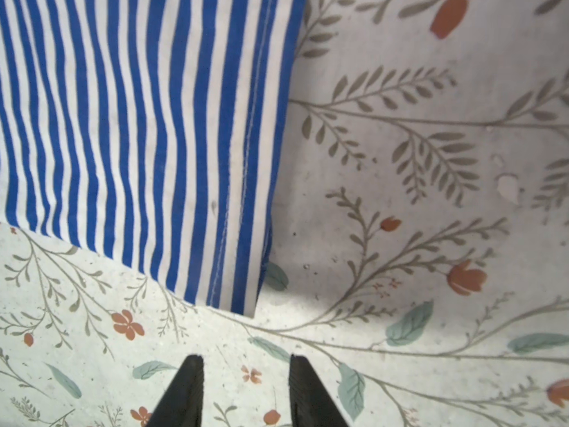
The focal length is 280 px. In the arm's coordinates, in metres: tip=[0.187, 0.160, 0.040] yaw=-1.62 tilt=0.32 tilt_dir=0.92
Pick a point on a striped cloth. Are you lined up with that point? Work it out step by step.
Striped cloth: at (73, 107)
Going straight down, the gripper lands at: (266, 316)
Gap right in the picture ≈ -0.085 m
Gap up in the picture ≈ 0.084 m
Picture right, in the arm's axes = (cos(yaw), sin(yaw)) = (cos(-1.62), sin(-1.62)) = (-0.049, -0.999)
Picture up, in the arm's axes = (-sin(yaw), cos(yaw)) = (0.999, -0.049)
Move = gap right * picture right + gap up * picture up = -0.085 * (-0.049, -0.999) + 0.084 * (0.999, -0.049) = (0.088, 0.081) m
Target = tip + move = (0.187, 0.160) + (0.088, 0.081) = (0.275, 0.241) m
Length of the move = sqrt(0.088^2 + 0.081^2) = 0.120 m
Lined up (within 0.02 m)? 0.120 >= 0.02, so no
